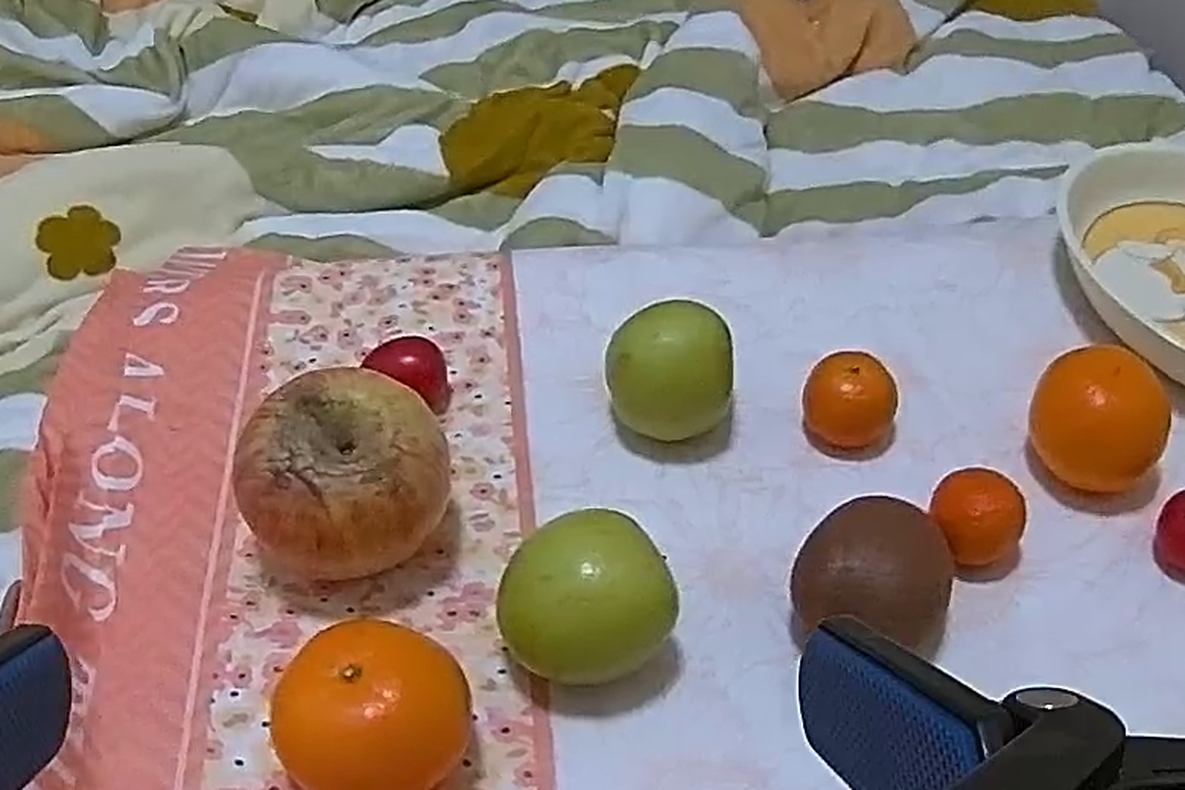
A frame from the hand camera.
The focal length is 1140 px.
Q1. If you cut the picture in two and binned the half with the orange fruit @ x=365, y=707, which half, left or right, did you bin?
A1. Left.

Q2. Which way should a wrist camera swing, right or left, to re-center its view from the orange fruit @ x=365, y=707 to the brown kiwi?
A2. Right.

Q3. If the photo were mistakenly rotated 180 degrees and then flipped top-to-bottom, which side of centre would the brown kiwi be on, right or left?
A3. Left.

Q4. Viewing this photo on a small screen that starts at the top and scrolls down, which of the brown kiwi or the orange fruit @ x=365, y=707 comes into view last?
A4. The orange fruit.

